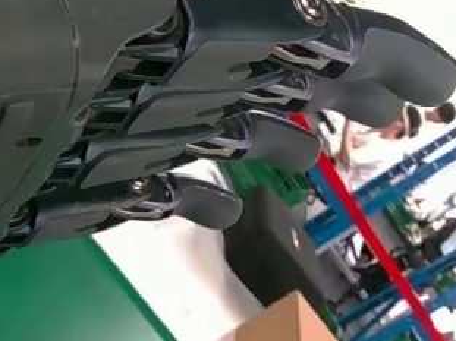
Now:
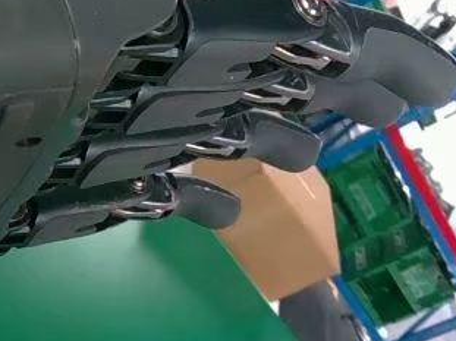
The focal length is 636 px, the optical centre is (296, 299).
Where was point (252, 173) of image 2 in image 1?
out of view
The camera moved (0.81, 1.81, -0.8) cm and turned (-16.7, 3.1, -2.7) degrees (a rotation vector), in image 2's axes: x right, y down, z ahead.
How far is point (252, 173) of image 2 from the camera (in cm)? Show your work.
Match in image 1: out of view, so can't triangulate
Depth by eye: about 80.7 cm
